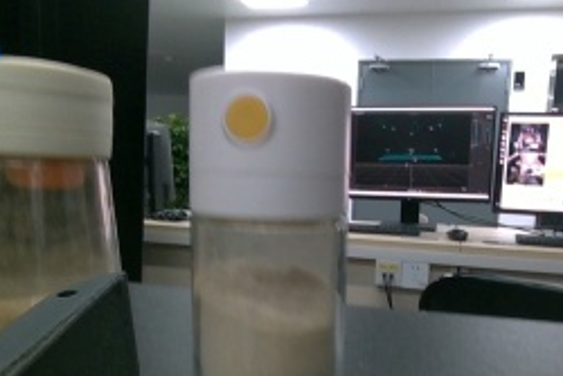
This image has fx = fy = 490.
Q1. the yellow round button broader than 3 cm
A1. No

Q2. Depth estimate for the yellow round button, please. (Unit: cm) Roughly is fine.
A2. Approx. 17 cm

